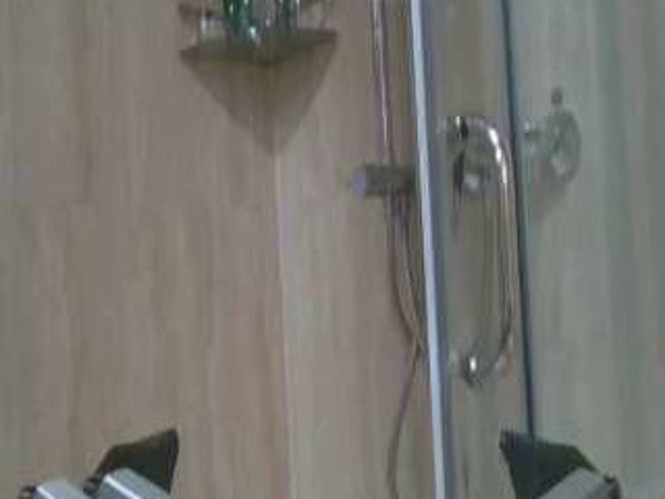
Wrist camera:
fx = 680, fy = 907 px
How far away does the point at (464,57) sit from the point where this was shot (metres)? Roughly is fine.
0.5 meters

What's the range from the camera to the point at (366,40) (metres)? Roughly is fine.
1.2 meters

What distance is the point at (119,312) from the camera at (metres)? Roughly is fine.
1.2 meters

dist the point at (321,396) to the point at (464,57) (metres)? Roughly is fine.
0.8 meters

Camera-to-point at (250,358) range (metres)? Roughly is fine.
1.3 meters

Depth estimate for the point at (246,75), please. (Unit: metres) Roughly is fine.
1.4 meters

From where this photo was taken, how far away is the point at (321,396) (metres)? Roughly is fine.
1.3 meters

